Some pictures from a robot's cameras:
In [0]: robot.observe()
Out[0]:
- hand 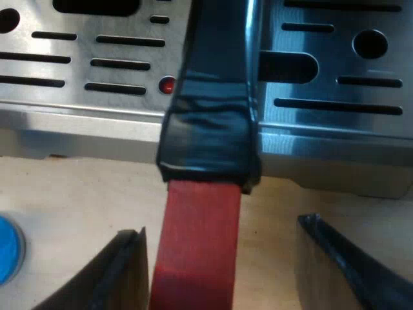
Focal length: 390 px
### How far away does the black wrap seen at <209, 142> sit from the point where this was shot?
about 101 mm

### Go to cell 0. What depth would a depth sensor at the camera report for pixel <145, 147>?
about 232 mm

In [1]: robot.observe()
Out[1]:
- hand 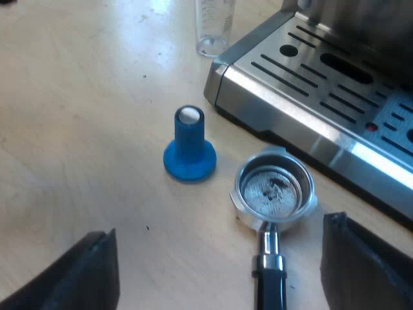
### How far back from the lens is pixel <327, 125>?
about 345 mm

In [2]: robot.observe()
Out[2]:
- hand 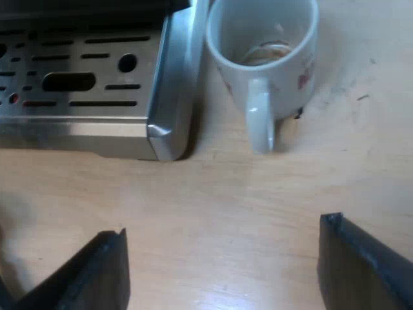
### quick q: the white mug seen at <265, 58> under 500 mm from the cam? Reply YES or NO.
YES

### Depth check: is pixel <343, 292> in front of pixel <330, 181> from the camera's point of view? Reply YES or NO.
YES

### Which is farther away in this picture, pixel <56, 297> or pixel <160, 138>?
pixel <160, 138>

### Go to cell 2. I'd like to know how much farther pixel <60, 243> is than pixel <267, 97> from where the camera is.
about 93 mm

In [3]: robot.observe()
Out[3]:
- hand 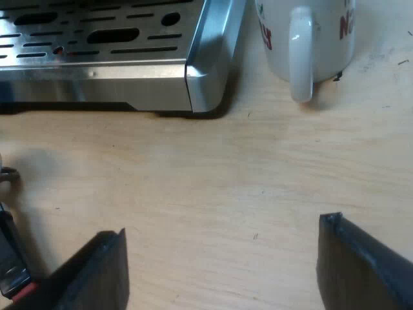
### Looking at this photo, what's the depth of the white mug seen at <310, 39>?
about 285 mm

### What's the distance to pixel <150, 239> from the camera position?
about 316 mm

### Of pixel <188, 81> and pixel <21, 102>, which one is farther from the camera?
pixel <21, 102>

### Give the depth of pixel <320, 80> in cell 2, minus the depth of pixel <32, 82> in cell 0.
132 mm

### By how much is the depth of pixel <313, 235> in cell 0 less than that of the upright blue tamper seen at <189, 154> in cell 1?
248 mm

